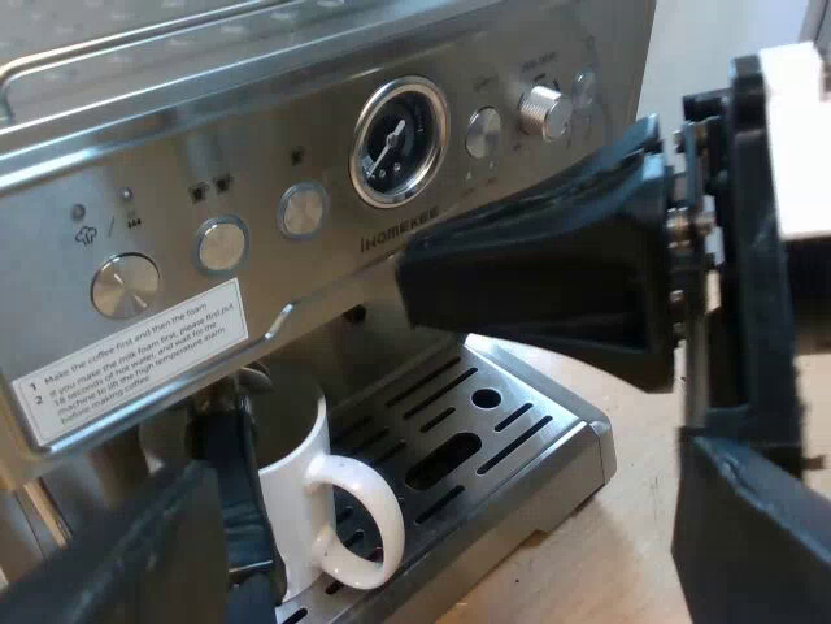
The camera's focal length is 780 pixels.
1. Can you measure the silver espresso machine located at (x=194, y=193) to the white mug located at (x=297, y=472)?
15.7 cm
